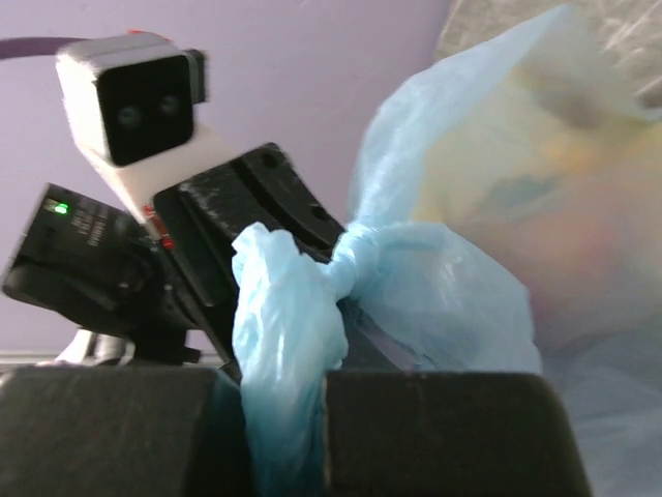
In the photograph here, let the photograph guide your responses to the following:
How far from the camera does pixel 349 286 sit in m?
0.106

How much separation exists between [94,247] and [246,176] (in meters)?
0.097

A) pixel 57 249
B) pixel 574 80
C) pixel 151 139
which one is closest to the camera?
pixel 151 139

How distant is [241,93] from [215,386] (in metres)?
0.558

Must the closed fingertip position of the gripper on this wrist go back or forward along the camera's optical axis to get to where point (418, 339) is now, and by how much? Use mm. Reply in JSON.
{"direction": "back", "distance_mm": 41}

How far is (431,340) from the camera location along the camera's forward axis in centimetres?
10.9

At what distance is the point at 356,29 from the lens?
506mm

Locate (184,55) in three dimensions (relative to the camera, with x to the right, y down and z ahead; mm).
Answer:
(-61, -76, 160)

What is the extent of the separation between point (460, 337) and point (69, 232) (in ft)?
0.636

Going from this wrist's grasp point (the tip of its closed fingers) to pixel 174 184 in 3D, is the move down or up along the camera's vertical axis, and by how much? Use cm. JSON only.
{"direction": "up", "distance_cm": 4.3}

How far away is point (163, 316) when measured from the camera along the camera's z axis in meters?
0.237

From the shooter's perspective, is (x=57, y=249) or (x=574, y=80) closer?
(x=57, y=249)

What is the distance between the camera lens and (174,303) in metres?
0.215

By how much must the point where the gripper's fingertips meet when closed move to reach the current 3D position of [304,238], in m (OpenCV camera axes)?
(-0.009, -0.022, 0.017)

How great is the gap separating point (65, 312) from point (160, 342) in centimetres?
6.1

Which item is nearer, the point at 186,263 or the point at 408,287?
the point at 408,287

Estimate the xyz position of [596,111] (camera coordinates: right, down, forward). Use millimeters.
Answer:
(142, -75, 222)

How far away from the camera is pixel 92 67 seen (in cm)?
13.7

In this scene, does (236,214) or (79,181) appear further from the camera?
(79,181)

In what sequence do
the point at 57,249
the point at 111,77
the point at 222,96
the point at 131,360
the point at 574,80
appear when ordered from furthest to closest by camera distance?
1. the point at 222,96
2. the point at 131,360
3. the point at 574,80
4. the point at 57,249
5. the point at 111,77

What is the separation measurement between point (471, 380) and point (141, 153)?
0.166m

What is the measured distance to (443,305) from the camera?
11.0 cm

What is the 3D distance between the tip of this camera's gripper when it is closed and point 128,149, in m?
0.096

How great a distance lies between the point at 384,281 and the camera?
0.114 meters

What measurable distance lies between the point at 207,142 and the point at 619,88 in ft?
0.766

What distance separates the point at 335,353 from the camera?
0.079 meters

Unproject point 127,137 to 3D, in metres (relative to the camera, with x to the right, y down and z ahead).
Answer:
(-0.082, -0.042, 0.156)
